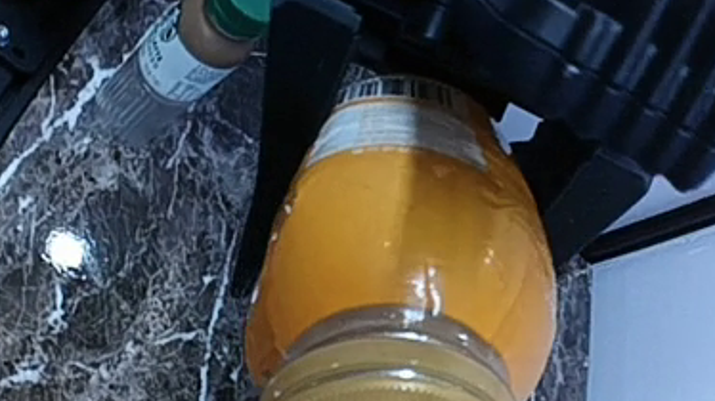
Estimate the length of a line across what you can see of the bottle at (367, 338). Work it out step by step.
Real size ≈ 5.2 cm
Edges: (250, 320), (544, 366)
Apparent size = √((544 − 250)² + (366 − 320)²) = 298 px
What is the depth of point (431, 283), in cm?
9.8
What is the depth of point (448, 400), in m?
0.080
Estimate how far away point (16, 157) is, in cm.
37.6
